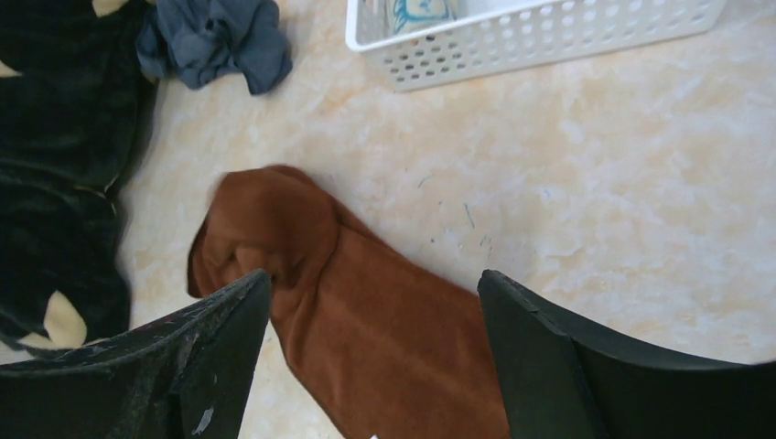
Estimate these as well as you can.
Q: The towel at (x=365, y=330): nearer than 13 inches to the end effector's fingertips? (Y/N)
A: Y.
